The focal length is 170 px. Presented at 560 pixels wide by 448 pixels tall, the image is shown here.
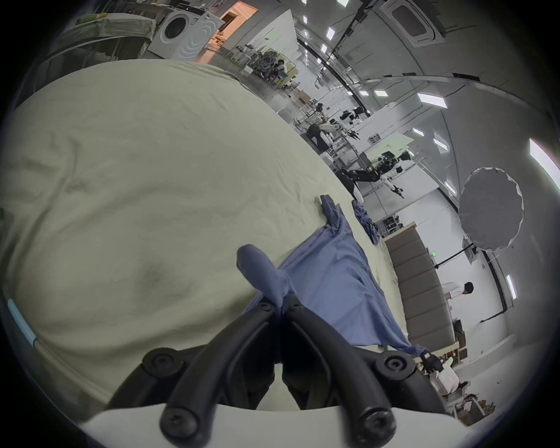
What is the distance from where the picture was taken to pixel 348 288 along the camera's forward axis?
311 millimetres

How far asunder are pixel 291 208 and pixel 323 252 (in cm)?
12.1

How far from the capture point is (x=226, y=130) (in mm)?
342

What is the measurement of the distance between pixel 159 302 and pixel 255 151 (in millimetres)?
378

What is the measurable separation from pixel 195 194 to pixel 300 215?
0.246m

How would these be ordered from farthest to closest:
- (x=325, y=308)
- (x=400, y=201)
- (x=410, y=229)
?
1. (x=400, y=201)
2. (x=410, y=229)
3. (x=325, y=308)

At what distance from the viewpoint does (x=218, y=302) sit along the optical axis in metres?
0.159

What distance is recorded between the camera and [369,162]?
129.60 inches

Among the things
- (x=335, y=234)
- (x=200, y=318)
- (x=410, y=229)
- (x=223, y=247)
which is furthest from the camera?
(x=410, y=229)

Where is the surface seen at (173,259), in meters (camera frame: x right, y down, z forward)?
(-0.109, 0.036, 0.146)

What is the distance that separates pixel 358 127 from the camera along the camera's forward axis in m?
4.906

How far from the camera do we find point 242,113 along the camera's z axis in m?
0.467

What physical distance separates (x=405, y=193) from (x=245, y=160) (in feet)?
11.240

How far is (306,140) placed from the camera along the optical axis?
337.4 centimetres

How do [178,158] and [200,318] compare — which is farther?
[178,158]

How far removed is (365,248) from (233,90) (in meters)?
0.944

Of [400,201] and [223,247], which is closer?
[223,247]

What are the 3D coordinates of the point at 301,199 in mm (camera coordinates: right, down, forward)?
(57, -66, 434)

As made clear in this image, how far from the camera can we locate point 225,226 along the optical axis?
0.219 meters

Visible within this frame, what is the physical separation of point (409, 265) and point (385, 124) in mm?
5879

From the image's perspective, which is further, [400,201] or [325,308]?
[400,201]

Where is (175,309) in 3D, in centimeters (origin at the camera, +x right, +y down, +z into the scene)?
(-9.7, 7.9, 12.2)

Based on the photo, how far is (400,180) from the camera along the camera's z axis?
289.8 cm
